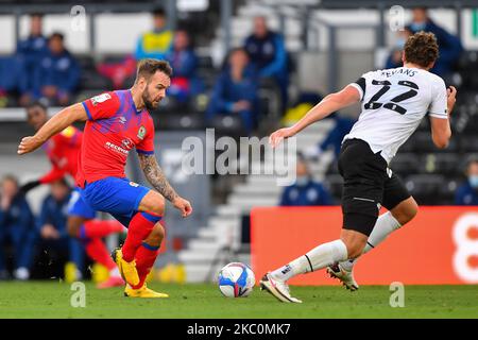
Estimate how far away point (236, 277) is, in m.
10.91
